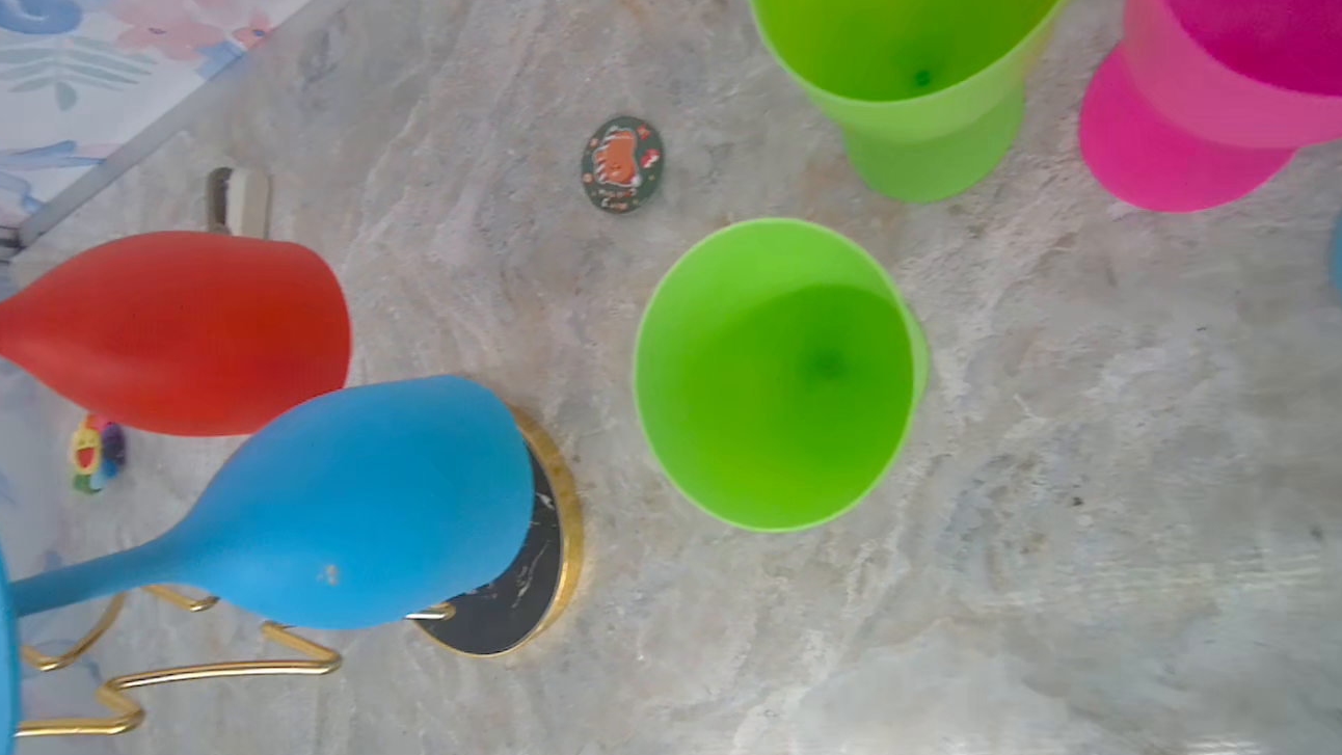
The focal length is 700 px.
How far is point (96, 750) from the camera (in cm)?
72.1
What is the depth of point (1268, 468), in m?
0.28
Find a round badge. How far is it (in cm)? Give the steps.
Pixel: (624, 163)
Opposite edges: (580, 159), (662, 169)
Size in pixels = sqrt((662 - 580)^2 + (169 - 159)^2) = 83 px
Real size ≈ 4.8 cm
Distance from the camera = focal length * real size / size in pixels = 700 * 4.8 / 83 = 40.5 cm
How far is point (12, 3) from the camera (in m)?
0.45
